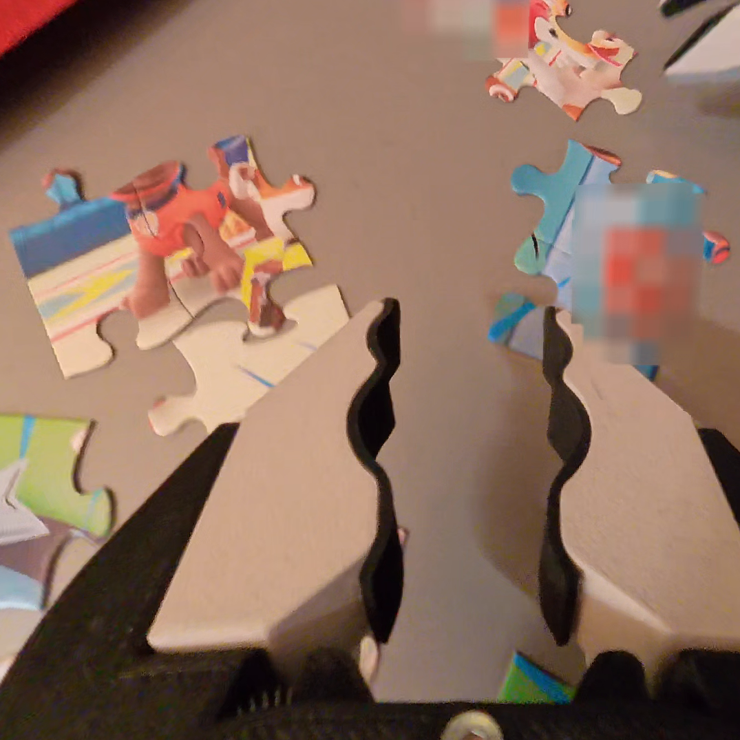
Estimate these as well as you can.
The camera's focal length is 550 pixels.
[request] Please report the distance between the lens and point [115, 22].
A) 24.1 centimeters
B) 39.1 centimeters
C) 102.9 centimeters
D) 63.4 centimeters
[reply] A
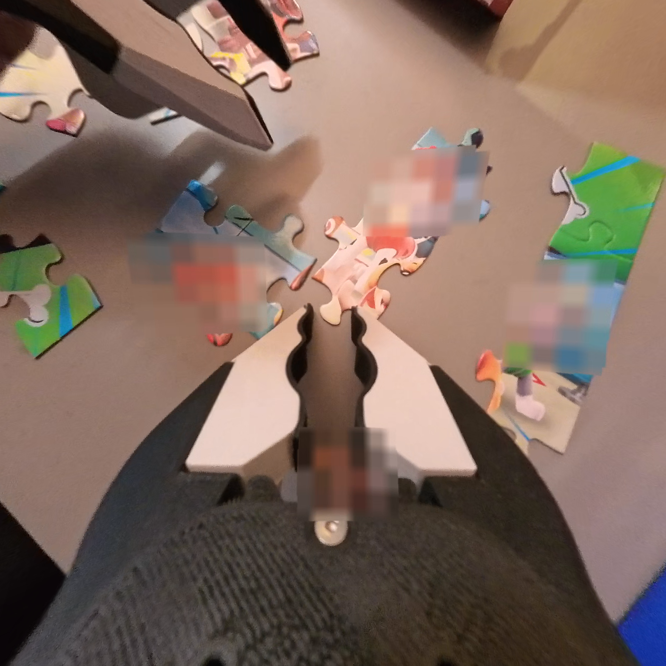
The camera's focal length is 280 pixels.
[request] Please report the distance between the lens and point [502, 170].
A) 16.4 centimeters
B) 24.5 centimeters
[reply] A
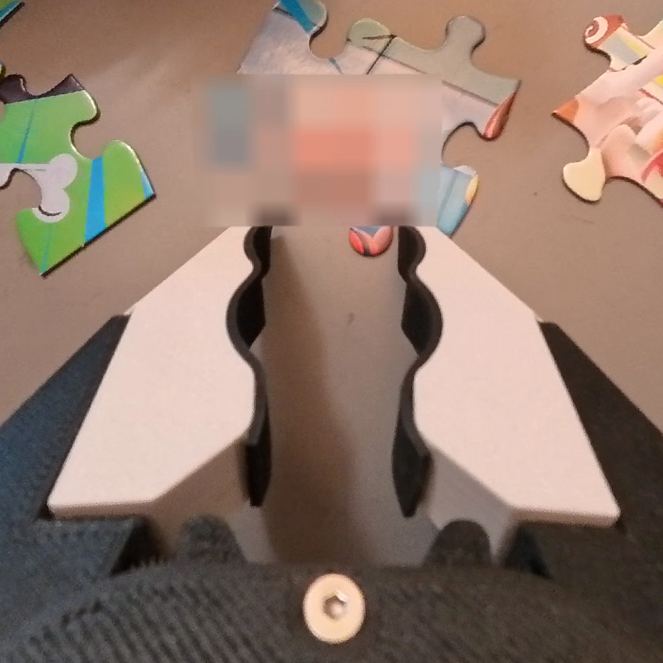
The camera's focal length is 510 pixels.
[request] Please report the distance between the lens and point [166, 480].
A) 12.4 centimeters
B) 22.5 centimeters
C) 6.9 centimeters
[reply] C
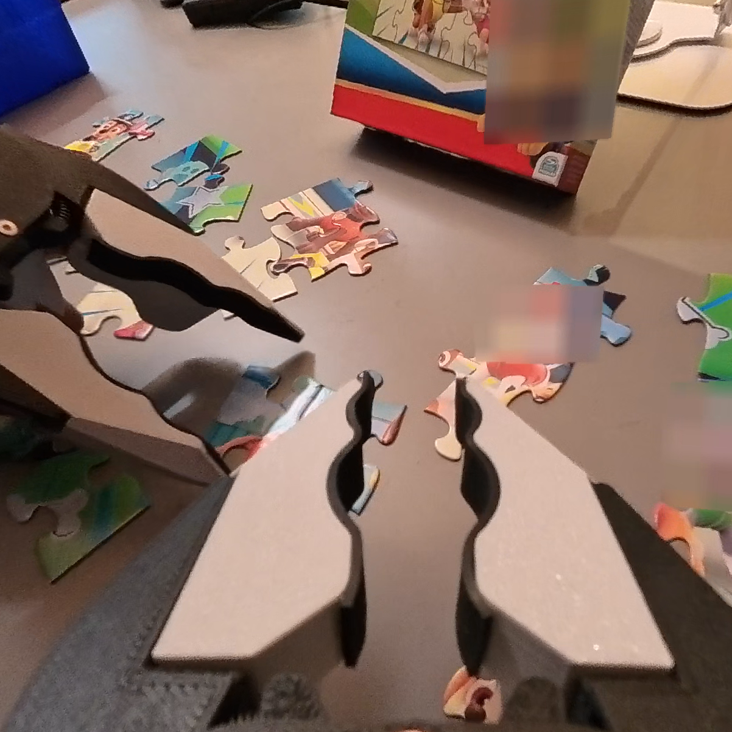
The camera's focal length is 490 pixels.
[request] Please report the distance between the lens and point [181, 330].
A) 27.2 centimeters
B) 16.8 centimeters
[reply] A
